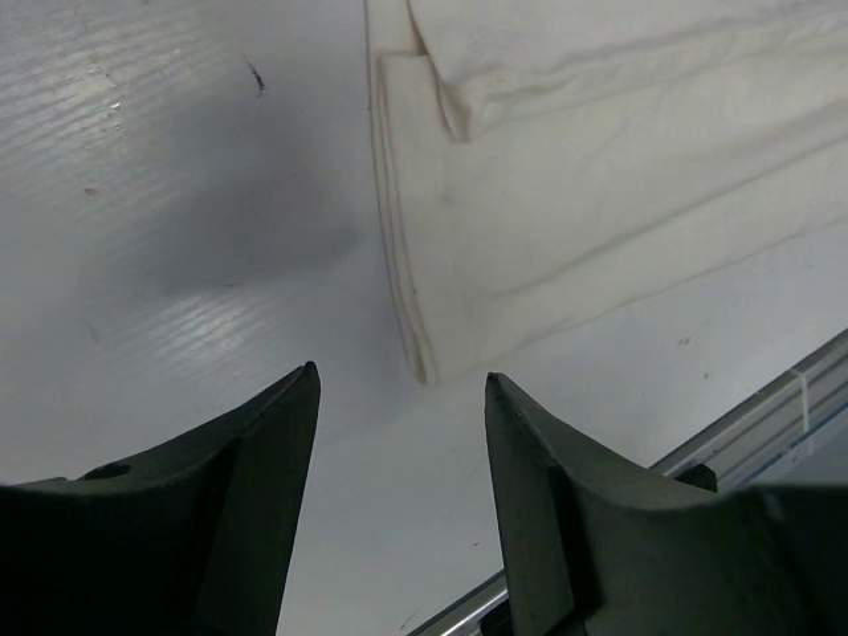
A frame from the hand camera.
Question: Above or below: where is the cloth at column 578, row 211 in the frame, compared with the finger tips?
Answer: In the frame, the cloth at column 578, row 211 is above the finger tips.

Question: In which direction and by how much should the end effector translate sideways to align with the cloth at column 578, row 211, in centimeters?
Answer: Should be 8.2 centimeters right.

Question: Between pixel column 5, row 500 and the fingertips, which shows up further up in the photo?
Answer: The fingertips are further up in the photo.

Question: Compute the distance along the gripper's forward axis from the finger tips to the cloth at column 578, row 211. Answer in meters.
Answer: The cloth at column 578, row 211 is 0.125 meters ahead.

